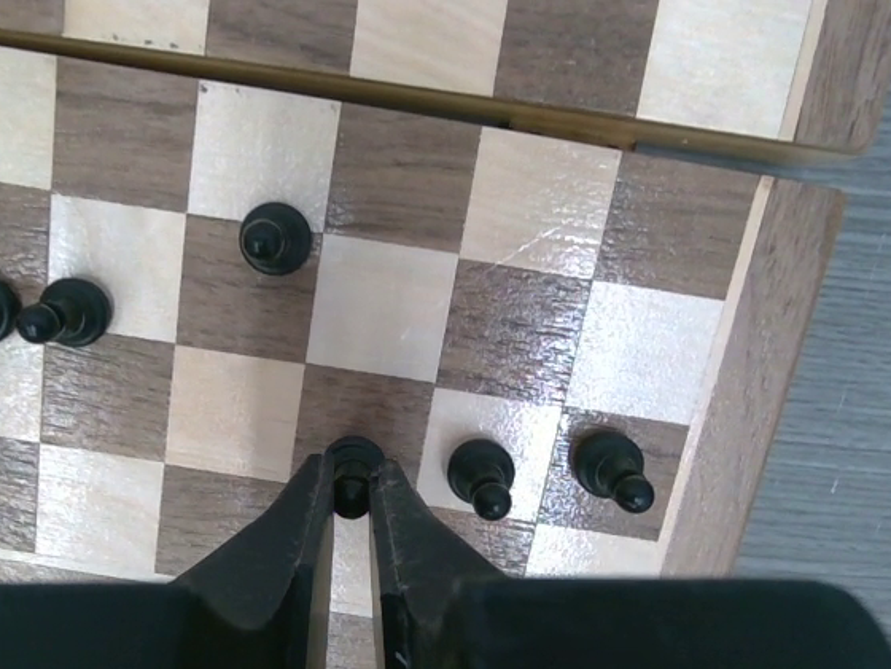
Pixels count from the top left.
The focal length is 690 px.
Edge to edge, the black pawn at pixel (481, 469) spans 1.5 cm.
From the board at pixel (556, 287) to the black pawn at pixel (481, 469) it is 4.4 cm.
